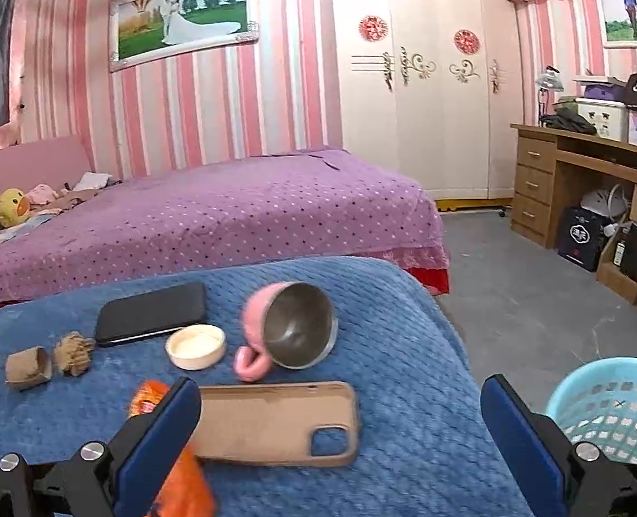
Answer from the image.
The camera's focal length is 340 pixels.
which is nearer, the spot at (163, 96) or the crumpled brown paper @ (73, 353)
the crumpled brown paper @ (73, 353)
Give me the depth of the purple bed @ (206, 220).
39.4 inches
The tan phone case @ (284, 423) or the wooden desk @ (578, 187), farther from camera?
the wooden desk
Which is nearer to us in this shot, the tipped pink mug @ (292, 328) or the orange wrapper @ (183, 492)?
the orange wrapper
